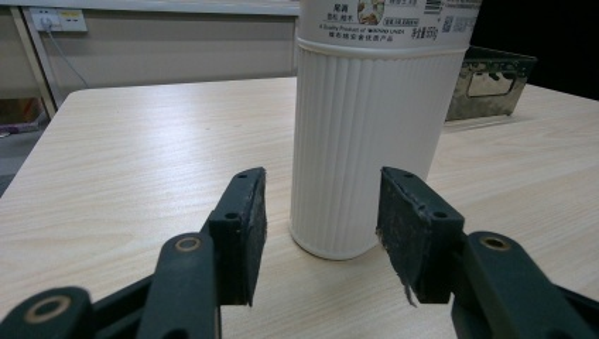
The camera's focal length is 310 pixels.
[request] Point to the ribbed white bottle, then give the depth in inches.
[reply] [375, 134], 5.6 inches
[request] If I'm looking through this camera, how far away is point [78, 50]? Measure in inches. Number only.
[reply] 49.8
[request] Work out whether point [96, 245] or point [274, 119] is the more distant one.
[reply] point [274, 119]
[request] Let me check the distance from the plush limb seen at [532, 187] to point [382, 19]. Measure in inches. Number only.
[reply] not in frame
